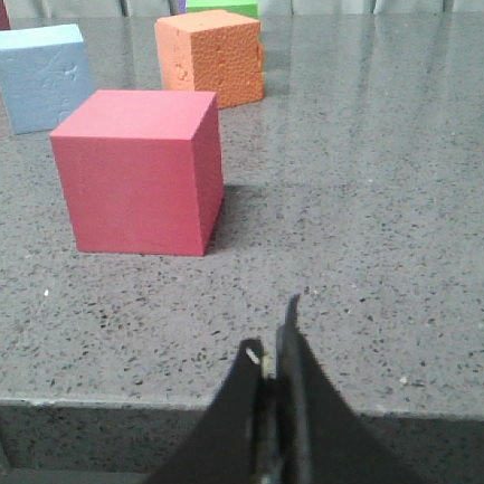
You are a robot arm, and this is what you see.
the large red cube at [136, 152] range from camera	23.4 centimeters
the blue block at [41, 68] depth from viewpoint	38.2 centimeters
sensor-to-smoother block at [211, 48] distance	40.1 centimeters
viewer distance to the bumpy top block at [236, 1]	48.4 centimeters
